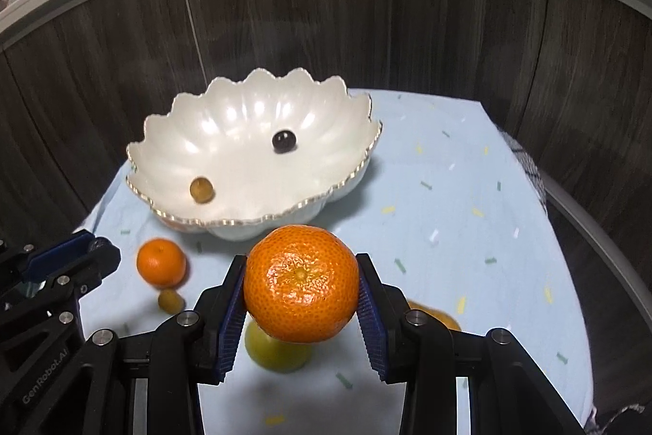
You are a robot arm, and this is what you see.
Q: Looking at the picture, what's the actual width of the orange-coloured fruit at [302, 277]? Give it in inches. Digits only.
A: 1.6
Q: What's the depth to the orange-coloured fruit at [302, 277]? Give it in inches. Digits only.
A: 3.6
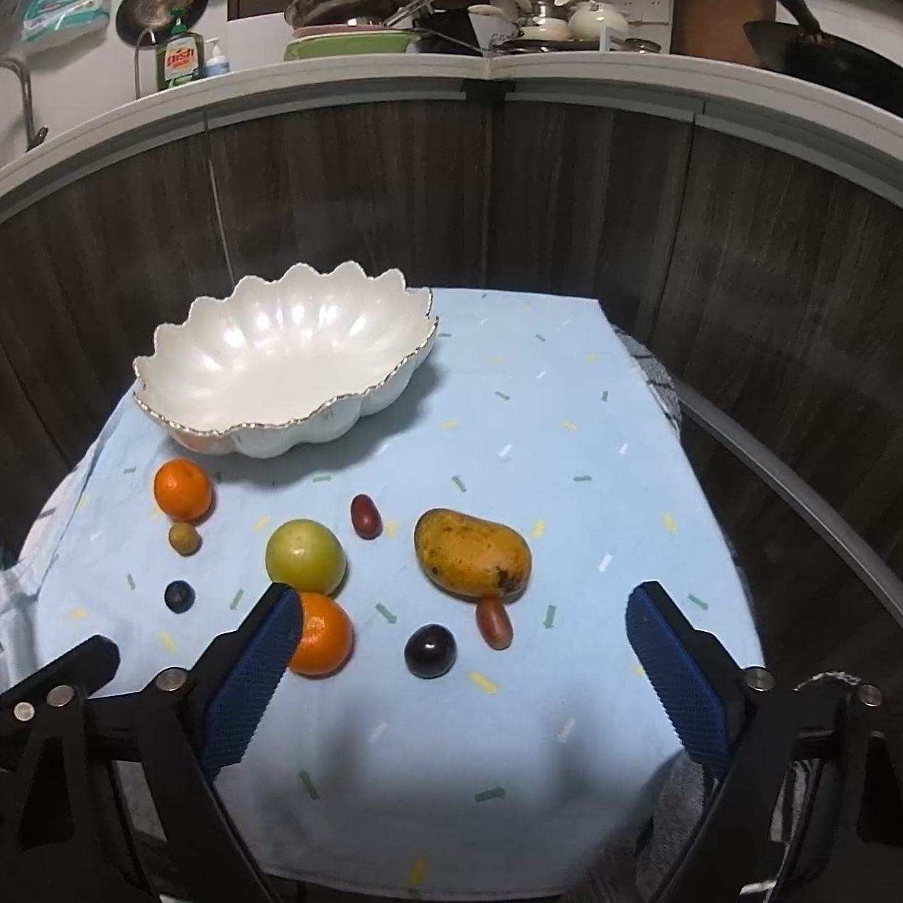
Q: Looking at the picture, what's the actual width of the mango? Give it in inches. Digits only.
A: 1.8
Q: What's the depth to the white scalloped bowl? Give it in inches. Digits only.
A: 16.5
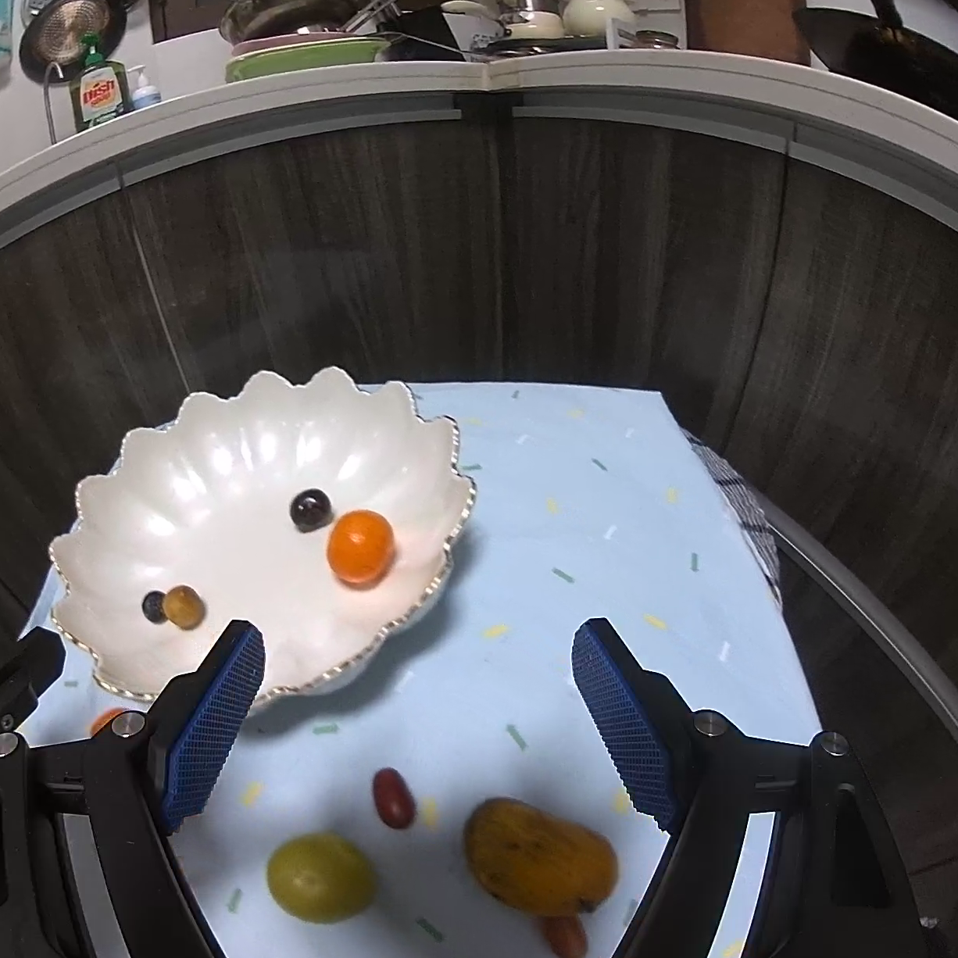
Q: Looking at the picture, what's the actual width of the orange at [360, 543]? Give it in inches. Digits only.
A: 1.6
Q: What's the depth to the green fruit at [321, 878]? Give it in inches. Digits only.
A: 5.8
